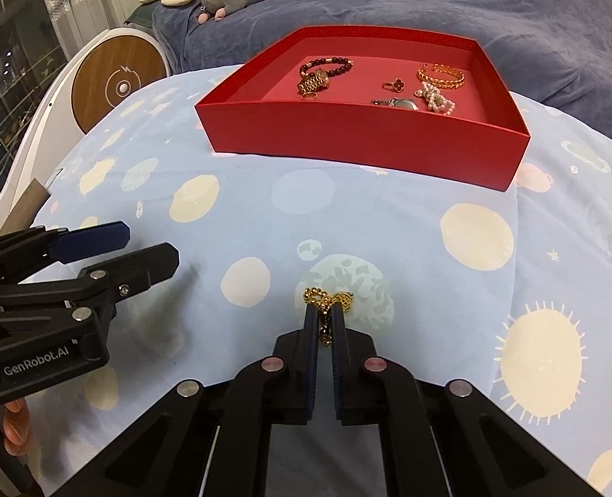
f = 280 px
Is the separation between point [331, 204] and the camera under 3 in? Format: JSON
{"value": false}
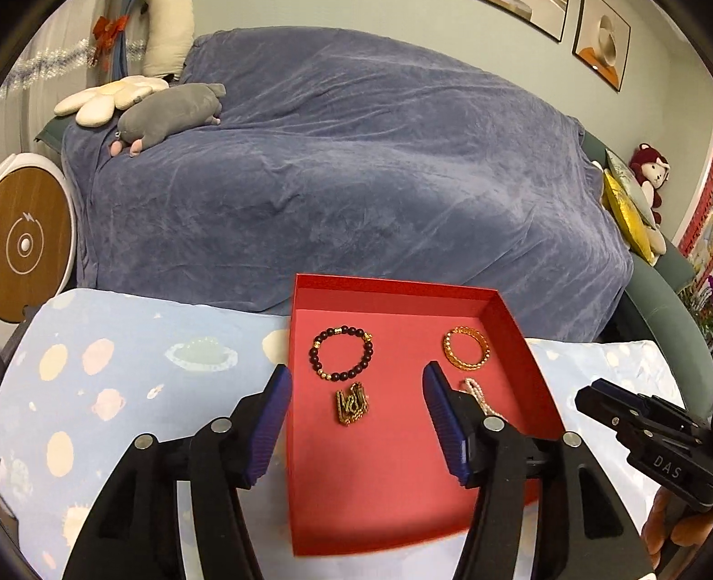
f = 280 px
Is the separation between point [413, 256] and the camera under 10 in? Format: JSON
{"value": false}
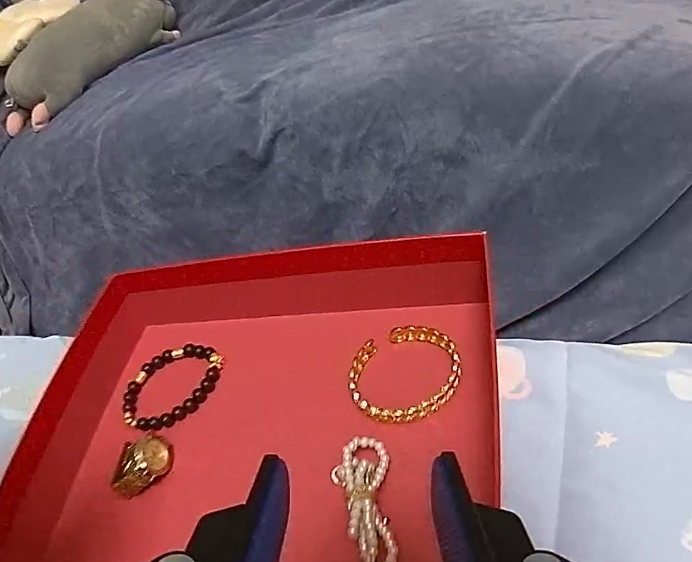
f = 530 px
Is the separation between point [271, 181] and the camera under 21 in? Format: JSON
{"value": false}
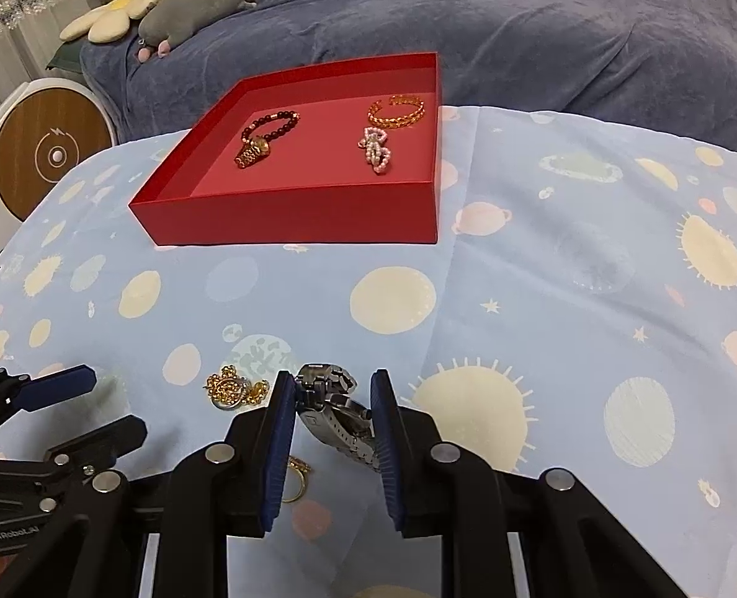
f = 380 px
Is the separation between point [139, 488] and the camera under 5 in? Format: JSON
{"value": true}
